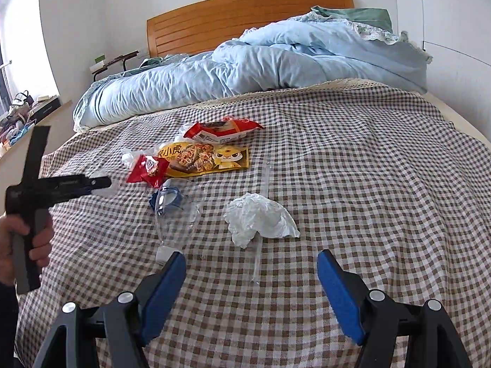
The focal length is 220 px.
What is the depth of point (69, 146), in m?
0.522
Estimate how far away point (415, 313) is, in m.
0.059
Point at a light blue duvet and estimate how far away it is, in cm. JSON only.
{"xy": [311, 48], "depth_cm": 56.0}
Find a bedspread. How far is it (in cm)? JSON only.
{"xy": [414, 207], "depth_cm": 23.9}
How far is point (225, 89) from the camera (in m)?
0.569
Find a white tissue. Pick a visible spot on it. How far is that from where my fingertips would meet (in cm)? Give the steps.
Where the fingertips would meet: pixel (254, 256), depth ≈ 12.9 cm
White tissue: pixel (250, 213), depth ≈ 25.7 cm
Ahead = object depth − fingertip depth = 25.7 − 12.9 = 12.8 cm
Right of the fingertips ≈ -0.3 cm
Down from the fingertips ≈ -1.7 cm
Total distance = √(ahead² + right² + down²) = √(12.8² + (-0.3)² + (-1.7)²) = 12.9 cm
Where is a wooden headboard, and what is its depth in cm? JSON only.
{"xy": [194, 28], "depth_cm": 131.4}
